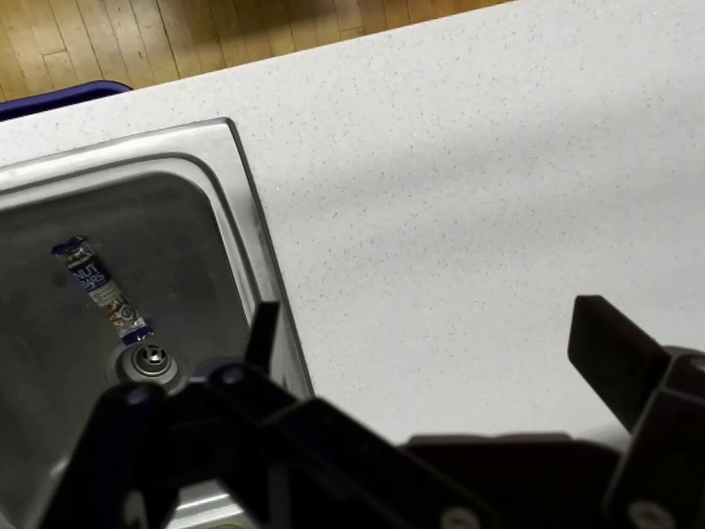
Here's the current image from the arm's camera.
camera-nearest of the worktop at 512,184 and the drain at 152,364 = The worktop.
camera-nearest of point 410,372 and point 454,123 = Point 454,123.
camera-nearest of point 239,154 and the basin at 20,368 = Point 239,154.
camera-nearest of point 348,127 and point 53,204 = Point 348,127.
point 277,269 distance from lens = 58.3 centimeters.
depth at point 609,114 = 58.2 centimeters.
